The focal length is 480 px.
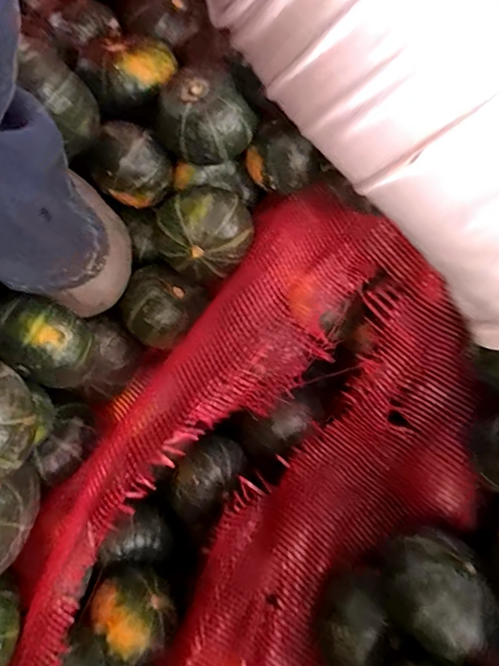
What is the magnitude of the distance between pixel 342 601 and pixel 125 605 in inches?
7.85

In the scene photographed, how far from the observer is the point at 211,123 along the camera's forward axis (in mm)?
424

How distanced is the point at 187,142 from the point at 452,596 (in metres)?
0.421

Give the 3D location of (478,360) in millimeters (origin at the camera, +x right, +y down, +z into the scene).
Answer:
(180, 21, 375)

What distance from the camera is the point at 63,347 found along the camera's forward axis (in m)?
0.394

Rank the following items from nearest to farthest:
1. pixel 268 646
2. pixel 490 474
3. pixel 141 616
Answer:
pixel 490 474, pixel 268 646, pixel 141 616

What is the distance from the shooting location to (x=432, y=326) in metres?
0.437

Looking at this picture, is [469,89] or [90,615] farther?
[90,615]

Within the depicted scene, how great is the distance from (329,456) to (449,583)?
14.8 cm

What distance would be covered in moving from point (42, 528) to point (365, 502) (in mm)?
295

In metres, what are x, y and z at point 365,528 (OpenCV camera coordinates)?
(0.105, 0.177, 0.433)

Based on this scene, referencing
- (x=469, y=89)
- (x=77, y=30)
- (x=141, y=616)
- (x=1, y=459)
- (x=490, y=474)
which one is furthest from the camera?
(x=77, y=30)

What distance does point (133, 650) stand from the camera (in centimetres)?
42.5

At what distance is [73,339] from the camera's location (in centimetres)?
39.9

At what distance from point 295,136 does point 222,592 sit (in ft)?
1.360

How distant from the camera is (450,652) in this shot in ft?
1.100

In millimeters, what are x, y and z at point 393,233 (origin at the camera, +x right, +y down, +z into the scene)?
(134, -92, 445)

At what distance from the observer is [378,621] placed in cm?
37.8

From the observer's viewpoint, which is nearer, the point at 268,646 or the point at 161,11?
the point at 268,646

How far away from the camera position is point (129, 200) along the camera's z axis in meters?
0.471

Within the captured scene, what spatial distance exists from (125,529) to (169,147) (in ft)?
1.253

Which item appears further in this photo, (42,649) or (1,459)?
(42,649)

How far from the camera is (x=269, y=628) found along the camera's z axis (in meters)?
0.402
